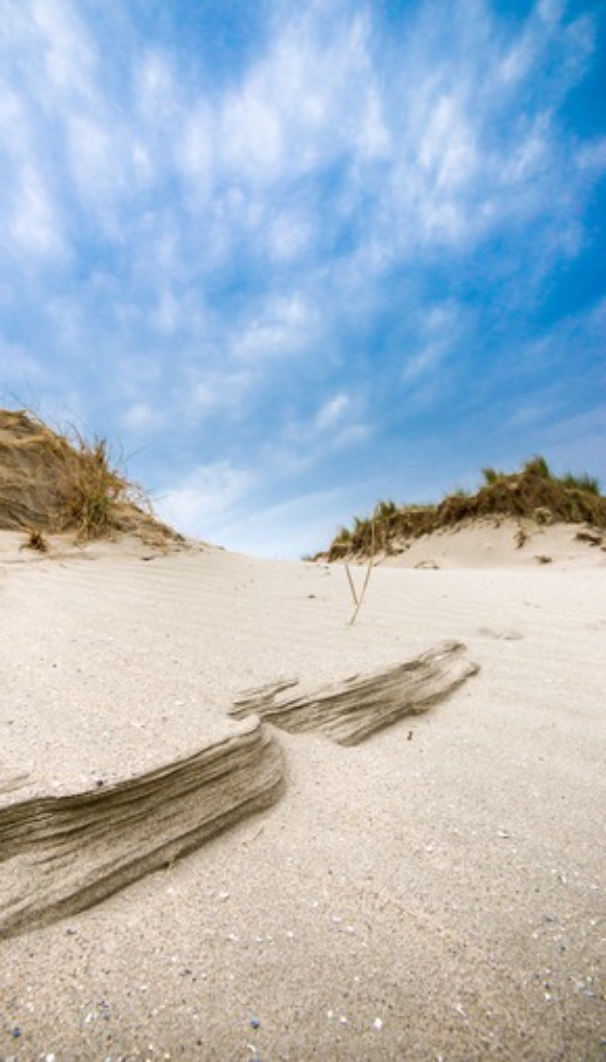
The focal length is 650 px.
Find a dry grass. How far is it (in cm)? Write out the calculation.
Location: (92, 488)
Edges: (76, 429), (99, 536)
Apparent size = √((99 - 76)² + (536 - 429)²) = 109 px
Actual size ≈ 70.0 cm
Distance = focal length × actual size / apparent size = 650 × 70.0 / 109 = 417.4 cm
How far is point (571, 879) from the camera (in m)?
1.45
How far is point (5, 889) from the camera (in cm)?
128.5
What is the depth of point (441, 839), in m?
1.53
